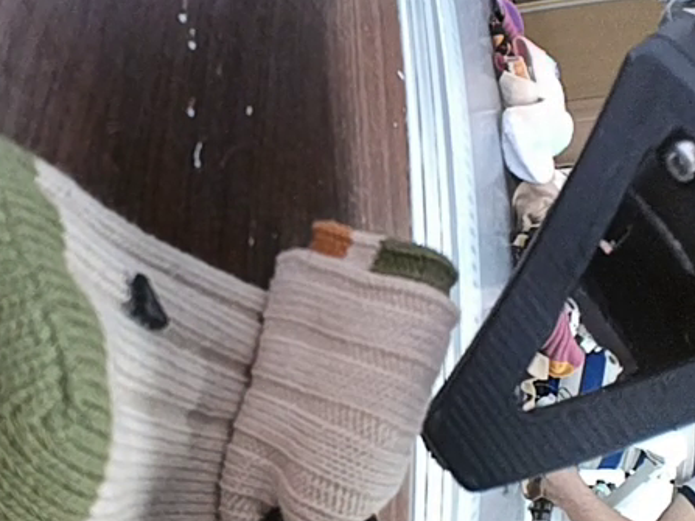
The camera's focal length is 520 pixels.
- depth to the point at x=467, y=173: 32.6 cm.
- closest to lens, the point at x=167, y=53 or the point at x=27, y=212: The point at x=27, y=212.
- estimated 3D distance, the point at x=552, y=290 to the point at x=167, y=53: 8.1 cm.
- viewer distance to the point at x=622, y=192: 7.7 cm.
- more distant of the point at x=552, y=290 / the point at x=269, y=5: The point at x=269, y=5.
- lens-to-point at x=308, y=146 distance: 14.1 cm.
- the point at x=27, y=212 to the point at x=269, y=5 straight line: 9.6 cm.
